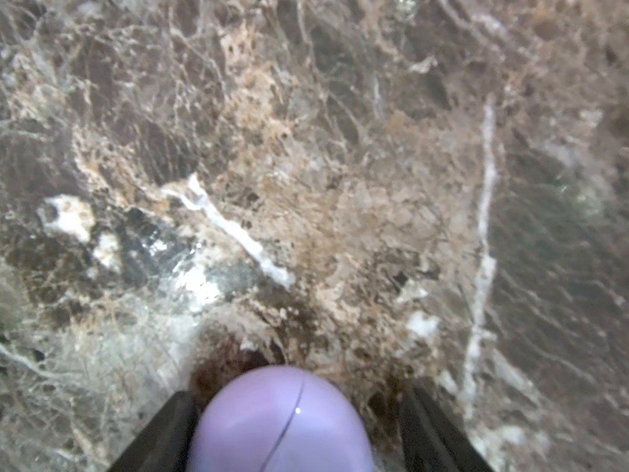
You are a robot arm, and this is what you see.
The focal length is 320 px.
1. What is the depth value of the spot at <588, 148>? Use a full sentence.
The spot at <588, 148> has a depth from the camera of 9.6 cm.
2. Find the distance between the spot at <77, 106> and the camera. Use a full sentence.
From where the picture was taken, the spot at <77, 106> is about 8.8 cm away.
3. distance from camera to the spot at <574, 263>? Use a full sentence.
Looking through the camera, the spot at <574, 263> is about 9.9 cm away.
4. Along the viewing direction, how far away is the spot at <328, 363>? Use a full sentence.
The depth at the spot at <328, 363> is 9.9 cm.
5. Give me the depth of the spot at <557, 433>. Use a full sentence.
By my estimate, the spot at <557, 433> is 10.4 cm from the camera.
